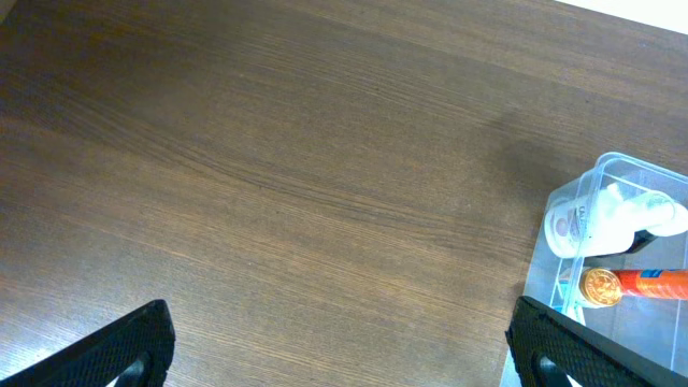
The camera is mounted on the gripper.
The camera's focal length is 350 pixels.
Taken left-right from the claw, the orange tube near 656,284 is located 300 millimetres to the right.
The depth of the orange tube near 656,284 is 333 millimetres.
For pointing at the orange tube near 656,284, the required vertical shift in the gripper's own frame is down.
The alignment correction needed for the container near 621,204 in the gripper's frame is 263 millimetres to the right and 81 millimetres down.
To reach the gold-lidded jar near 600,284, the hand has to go right.
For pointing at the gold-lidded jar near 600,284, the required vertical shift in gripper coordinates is down.
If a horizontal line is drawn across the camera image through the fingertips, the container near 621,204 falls above it.
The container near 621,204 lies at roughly 328 millimetres from the camera.
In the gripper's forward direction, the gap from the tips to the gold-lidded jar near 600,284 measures 216 millimetres.
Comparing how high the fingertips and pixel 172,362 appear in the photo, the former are higher.
